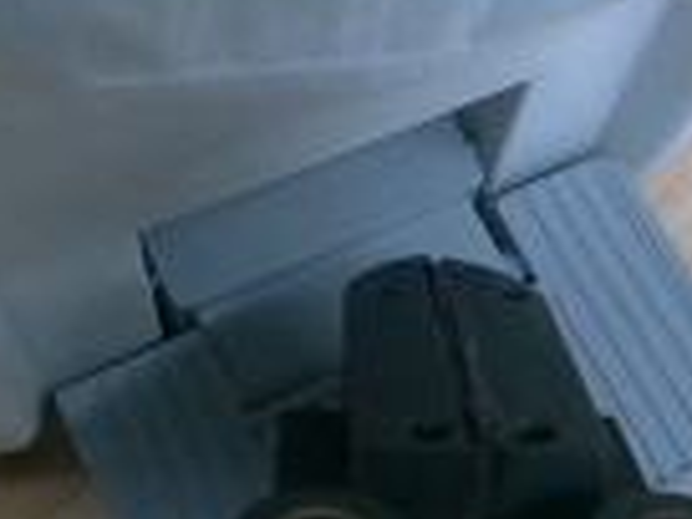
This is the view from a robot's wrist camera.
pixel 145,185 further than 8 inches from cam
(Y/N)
N
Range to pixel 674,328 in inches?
~4.0 inches
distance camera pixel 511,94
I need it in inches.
~4.3 inches
